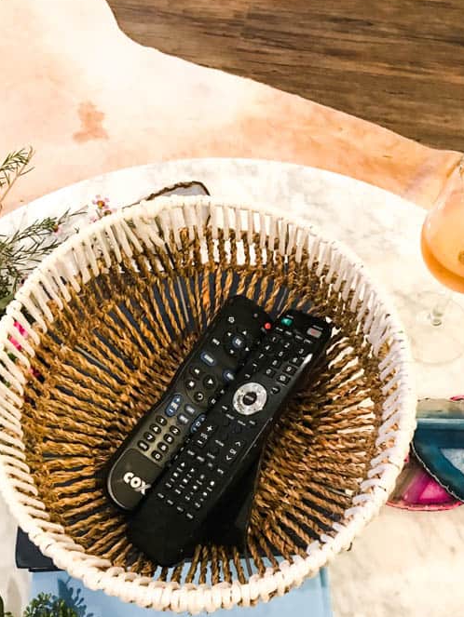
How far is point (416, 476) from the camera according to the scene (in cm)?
57

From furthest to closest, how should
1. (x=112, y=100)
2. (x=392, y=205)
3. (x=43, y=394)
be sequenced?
(x=112, y=100)
(x=392, y=205)
(x=43, y=394)

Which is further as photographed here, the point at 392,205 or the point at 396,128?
the point at 396,128

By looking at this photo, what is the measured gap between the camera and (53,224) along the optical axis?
70 centimetres

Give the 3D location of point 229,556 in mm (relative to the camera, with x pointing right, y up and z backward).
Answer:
(-2, -204, -506)

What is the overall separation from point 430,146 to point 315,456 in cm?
98

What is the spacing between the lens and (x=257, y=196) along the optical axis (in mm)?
752

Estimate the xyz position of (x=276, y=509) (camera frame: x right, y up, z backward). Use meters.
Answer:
(0.04, -0.17, -0.53)

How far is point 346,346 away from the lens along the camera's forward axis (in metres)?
0.60

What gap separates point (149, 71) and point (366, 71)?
0.52 metres

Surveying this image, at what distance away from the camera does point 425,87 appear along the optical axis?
1.45 meters

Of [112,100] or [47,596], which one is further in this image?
[112,100]

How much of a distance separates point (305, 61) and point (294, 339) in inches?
43.5

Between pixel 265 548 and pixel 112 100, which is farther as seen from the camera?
pixel 112 100

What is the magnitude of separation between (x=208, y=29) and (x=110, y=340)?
1.15 m

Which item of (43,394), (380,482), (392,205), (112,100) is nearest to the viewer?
(380,482)

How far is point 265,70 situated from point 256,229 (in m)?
0.93

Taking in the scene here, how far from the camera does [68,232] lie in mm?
717

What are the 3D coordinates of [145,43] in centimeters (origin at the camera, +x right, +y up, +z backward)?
(-20, 61, -145)

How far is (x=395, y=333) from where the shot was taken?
1.71 ft

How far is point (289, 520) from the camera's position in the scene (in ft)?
1.69

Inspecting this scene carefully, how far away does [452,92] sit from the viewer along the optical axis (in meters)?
1.45

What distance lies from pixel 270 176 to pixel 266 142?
487 mm
